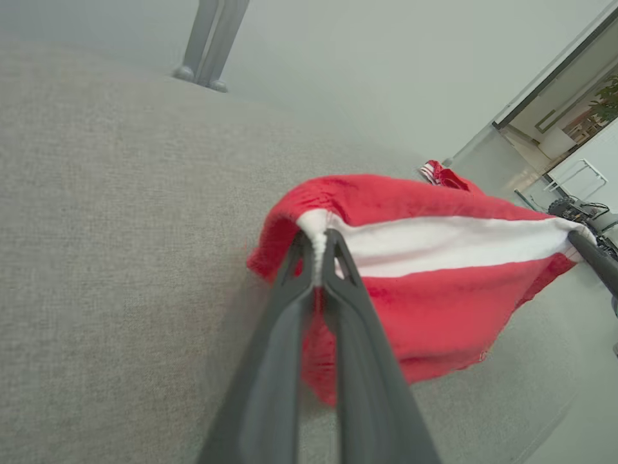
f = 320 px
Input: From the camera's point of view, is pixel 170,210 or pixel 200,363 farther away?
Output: pixel 170,210
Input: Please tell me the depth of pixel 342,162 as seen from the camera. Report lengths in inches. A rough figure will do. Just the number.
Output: 17
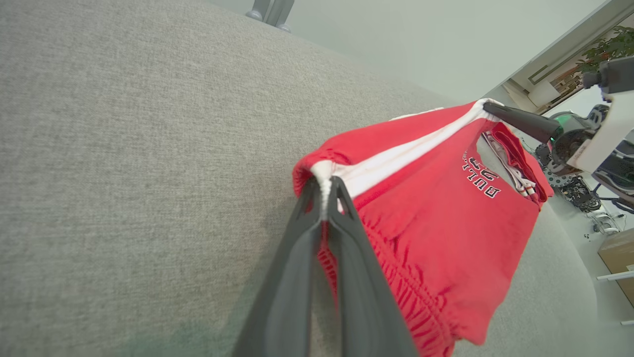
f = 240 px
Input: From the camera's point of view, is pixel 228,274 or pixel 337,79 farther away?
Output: pixel 337,79
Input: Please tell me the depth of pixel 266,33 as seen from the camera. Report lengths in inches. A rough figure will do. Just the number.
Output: 10
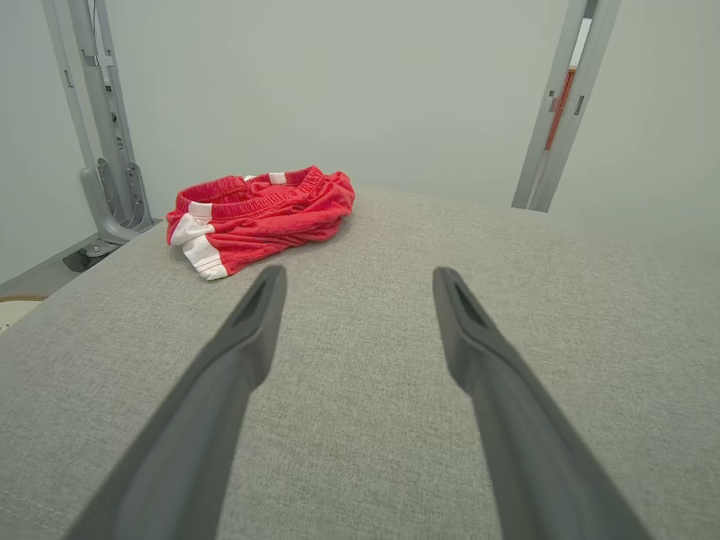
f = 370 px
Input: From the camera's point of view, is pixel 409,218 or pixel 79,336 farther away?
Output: pixel 409,218
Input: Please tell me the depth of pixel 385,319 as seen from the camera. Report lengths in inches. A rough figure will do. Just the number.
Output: 11
